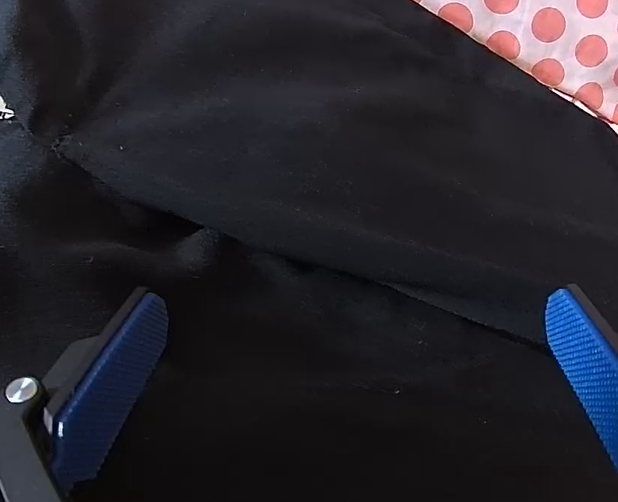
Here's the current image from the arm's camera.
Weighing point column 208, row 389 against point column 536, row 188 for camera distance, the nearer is point column 208, row 389.
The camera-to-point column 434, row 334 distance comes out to 0.154 m.
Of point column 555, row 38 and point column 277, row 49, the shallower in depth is point column 277, row 49.
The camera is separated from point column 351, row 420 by 0.127 m.
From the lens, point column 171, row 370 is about 0.115 m away.
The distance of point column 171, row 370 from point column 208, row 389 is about 0.011 m.
